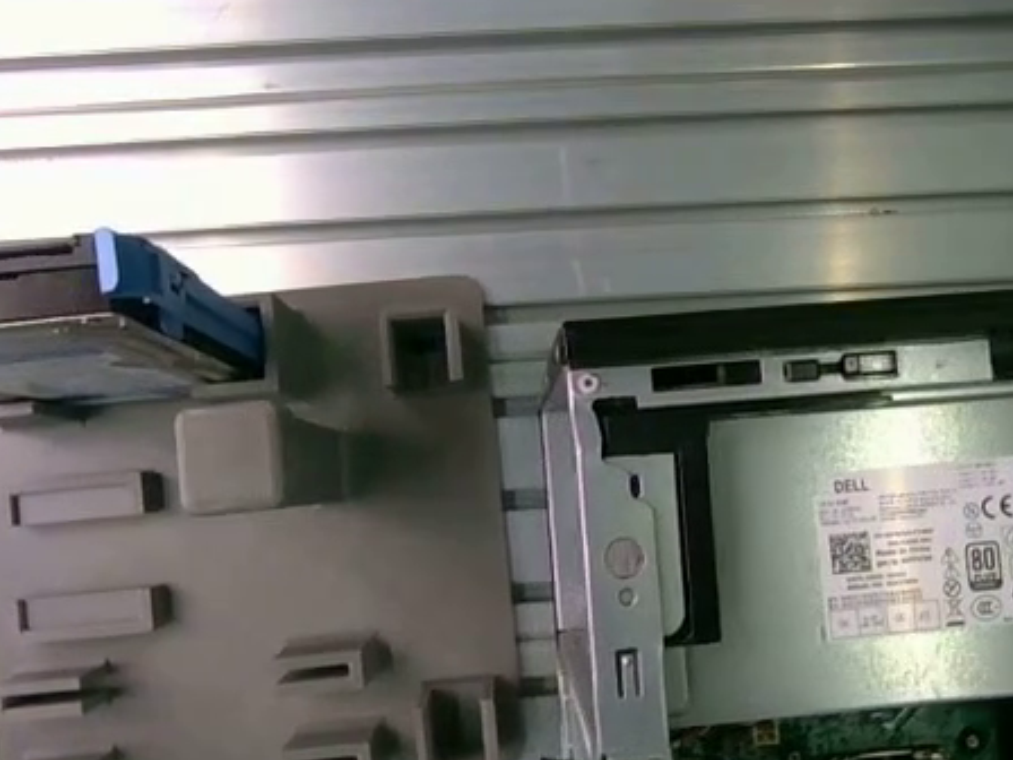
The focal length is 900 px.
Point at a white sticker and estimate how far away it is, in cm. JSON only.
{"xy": [998, 539], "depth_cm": 22.5}
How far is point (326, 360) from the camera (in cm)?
37.3
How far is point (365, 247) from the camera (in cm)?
38.2
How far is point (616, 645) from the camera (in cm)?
20.8
